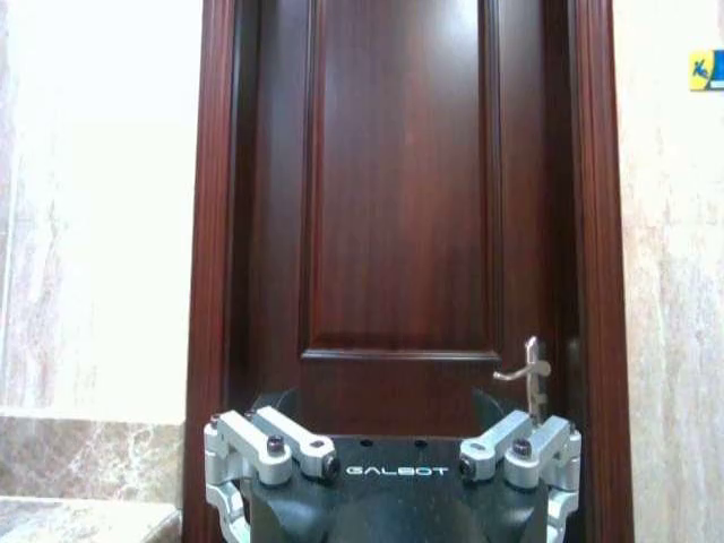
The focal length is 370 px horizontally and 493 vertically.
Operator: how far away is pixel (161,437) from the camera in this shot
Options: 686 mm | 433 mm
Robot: 686 mm
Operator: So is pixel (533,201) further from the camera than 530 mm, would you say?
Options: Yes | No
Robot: Yes
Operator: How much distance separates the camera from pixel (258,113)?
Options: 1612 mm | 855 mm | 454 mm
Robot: 855 mm
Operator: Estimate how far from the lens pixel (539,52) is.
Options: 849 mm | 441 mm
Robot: 849 mm
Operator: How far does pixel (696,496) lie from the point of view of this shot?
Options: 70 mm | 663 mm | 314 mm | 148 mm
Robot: 663 mm
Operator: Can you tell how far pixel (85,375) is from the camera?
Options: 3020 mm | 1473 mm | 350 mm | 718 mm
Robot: 718 mm
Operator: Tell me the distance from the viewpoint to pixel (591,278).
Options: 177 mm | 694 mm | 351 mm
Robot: 694 mm
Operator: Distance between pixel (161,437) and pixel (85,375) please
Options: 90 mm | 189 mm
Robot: 189 mm
